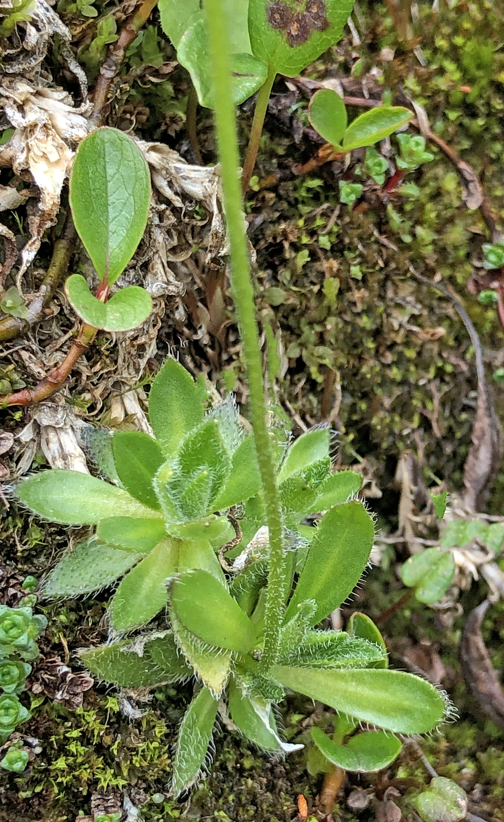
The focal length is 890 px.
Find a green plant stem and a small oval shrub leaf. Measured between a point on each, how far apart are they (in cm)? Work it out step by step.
Green plant stem: at (256, 130), depth ≈ 7.6 cm
Small oval shrub leaf: at (109, 200), depth ≈ 6.6 cm
Difference across the image ≈ 1.4 cm
Depth difference = 7.6 - 6.6 = 1.0 cm
Straight-line distance = √(difference across the image² + depth difference²) = √(1.4² + 1.0²) = 1.7 cm
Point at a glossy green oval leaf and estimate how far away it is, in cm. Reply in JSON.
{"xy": [371, 696], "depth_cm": 6.4}
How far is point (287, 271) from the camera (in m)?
0.08
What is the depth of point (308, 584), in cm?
6.7
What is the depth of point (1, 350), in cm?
6.8
